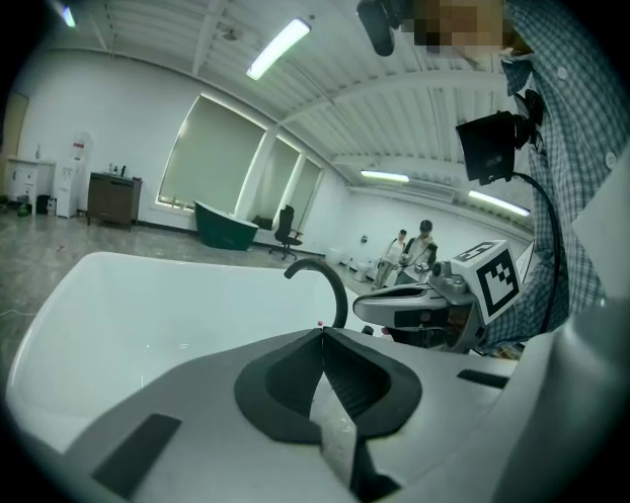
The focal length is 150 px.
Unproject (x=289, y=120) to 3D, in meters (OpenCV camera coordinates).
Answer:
(-0.526, -2.629, 2.489)

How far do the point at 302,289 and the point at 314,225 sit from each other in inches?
147.27

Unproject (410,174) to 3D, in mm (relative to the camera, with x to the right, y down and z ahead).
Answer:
(2235, -1803, 2998)

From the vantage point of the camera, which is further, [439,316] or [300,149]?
[300,149]

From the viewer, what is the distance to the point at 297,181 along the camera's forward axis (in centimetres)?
377.6

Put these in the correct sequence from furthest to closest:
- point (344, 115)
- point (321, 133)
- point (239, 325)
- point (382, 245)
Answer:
point (382, 245), point (321, 133), point (344, 115), point (239, 325)

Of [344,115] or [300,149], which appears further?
[300,149]

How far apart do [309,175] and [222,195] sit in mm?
2307

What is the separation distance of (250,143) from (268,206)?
1521 millimetres

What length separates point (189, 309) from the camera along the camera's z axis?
587 mm

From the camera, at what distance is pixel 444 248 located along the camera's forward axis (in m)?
3.075

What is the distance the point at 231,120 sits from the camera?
88.15 inches

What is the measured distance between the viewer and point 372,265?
412.4 cm

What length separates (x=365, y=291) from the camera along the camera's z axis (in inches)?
126.70

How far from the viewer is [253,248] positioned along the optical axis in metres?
3.310

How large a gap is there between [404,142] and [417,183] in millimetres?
1257

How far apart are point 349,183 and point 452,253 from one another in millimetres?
3664

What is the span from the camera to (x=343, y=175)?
4.342 meters

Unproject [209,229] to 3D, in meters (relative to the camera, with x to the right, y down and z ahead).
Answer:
(-1.791, -0.375, 2.277)

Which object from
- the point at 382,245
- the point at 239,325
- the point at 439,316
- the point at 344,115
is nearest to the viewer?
the point at 439,316

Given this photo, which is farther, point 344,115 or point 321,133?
point 321,133

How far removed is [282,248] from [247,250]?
112.0cm

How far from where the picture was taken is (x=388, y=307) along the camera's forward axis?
158 millimetres
